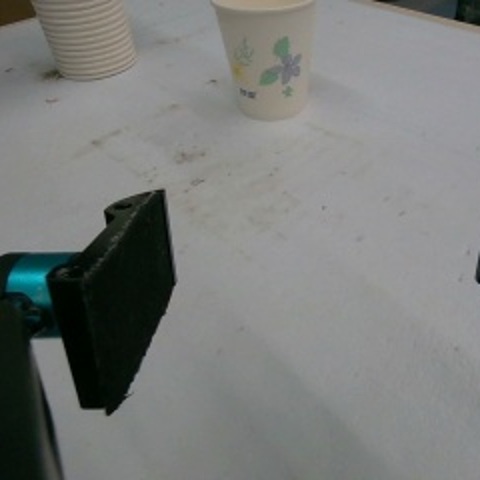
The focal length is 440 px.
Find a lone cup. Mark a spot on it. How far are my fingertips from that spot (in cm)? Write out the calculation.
Where the fingertips would meet: at (326, 264), depth ≈ 11.2 cm
Lone cup: at (267, 59), depth ≈ 29.0 cm
Ahead = object depth - fingertip depth = 29.0 - 11.2 = 17.8 cm
Right of the fingertips ≈ -2.5 cm
Down from the fingertips ≈ -12.7 cm
Straight-line distance = √(ahead² + right² + down²) = √(17.8² + (-2.5)² + (-12.7)²) = 22.0 cm
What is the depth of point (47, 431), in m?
0.05
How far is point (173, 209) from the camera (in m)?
0.26
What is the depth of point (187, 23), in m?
0.49
